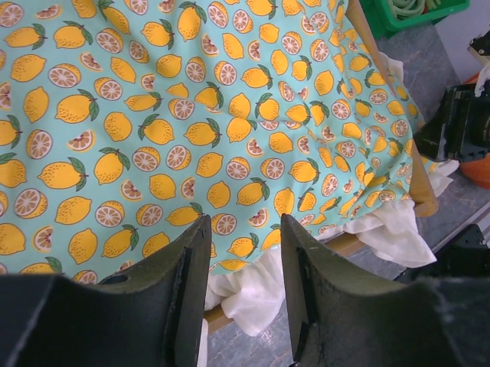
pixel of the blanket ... column 191, row 114
